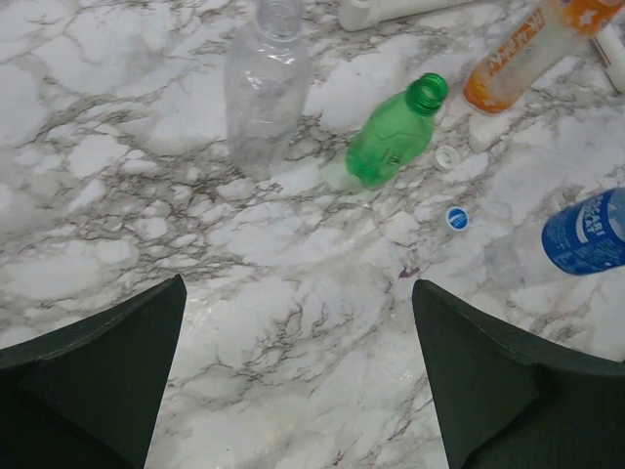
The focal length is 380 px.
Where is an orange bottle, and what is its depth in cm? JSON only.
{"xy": [557, 24], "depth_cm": 35.8}
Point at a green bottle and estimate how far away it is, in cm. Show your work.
Location: (395, 134)
Edge pixels: (378, 107), (422, 151)
Span in pixels = sqrt((422 - 378)**2 + (151 - 107)**2) = 62 px
Real span ~ 5.8 cm
Depth = focal length * real span / span in pixels = 380 * 5.8 / 62 = 35.5 cm
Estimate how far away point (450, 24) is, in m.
0.52
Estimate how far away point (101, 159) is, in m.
0.39
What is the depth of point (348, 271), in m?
0.41
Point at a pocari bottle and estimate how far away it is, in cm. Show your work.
Location: (580, 241)
Edge pixels: (551, 217), (569, 276)
Span in pixels = sqrt((569 - 551)**2 + (276 - 217)**2) = 62 px
Real span ~ 5.6 cm
Depth = focal length * real span / span in pixels = 380 * 5.6 / 62 = 34.3 cm
